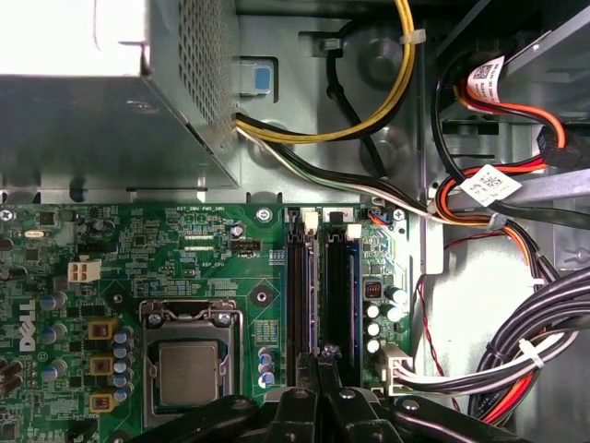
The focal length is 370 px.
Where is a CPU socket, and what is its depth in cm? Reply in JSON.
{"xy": [194, 339], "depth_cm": 18.8}
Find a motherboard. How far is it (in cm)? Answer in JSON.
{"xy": [146, 311], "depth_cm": 18.9}
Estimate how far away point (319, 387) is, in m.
0.115
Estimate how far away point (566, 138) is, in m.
0.128
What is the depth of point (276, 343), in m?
0.195
